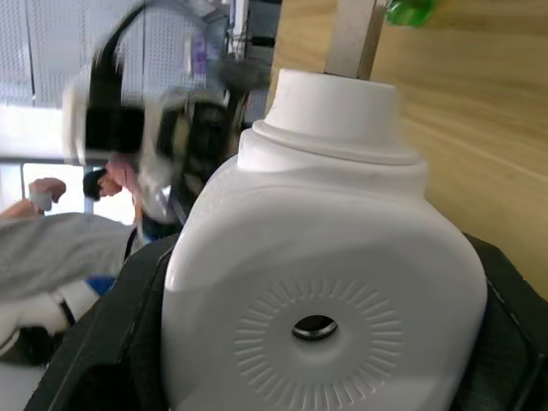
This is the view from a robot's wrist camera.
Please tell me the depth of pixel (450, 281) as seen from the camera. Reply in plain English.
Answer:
The distance between the lens and pixel (450, 281) is 6.4 cm.
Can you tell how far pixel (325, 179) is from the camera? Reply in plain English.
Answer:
The camera is separated from pixel (325, 179) by 6.4 cm.
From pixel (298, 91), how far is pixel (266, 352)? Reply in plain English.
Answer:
From pixel (298, 91) to pixel (266, 352) it is 4.6 cm.
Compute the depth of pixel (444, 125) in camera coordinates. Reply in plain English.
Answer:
As far as I can tell, pixel (444, 125) is 31.3 cm from the camera.
